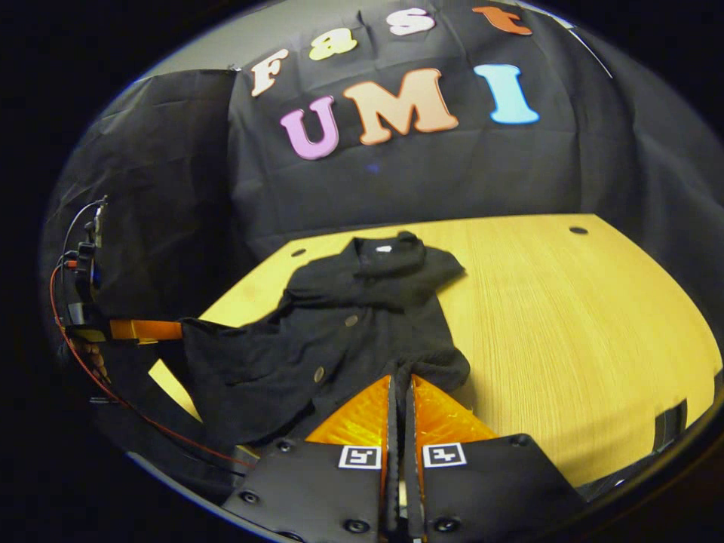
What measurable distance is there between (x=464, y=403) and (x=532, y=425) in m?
0.086

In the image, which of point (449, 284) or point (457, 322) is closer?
point (457, 322)

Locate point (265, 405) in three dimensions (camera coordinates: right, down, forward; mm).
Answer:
(-137, 194, 267)

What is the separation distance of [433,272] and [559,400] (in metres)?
0.328

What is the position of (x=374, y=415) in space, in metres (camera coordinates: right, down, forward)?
(0.004, 0.074, 0.096)

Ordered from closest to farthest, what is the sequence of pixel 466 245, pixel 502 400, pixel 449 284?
pixel 502 400
pixel 449 284
pixel 466 245

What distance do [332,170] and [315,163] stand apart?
3.65 inches

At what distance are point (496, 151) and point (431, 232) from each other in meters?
0.413

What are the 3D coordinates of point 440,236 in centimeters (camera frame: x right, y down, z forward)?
(21.9, -11.8, 67.9)

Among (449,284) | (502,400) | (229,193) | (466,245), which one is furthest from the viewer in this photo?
(229,193)

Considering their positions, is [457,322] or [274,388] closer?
[274,388]

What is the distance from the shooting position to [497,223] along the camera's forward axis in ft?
2.192

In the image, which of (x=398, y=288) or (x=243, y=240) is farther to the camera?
(x=243, y=240)

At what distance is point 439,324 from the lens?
1.157ft

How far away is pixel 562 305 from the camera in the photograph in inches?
11.73

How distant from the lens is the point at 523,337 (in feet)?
0.902

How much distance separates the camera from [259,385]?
30.0 cm

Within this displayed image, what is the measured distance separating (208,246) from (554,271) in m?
1.364

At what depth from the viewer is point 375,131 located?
0.803 m

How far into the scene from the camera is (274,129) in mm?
932

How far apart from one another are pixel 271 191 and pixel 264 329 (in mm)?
922

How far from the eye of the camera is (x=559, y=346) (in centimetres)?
23.4

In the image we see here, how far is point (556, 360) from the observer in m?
0.217
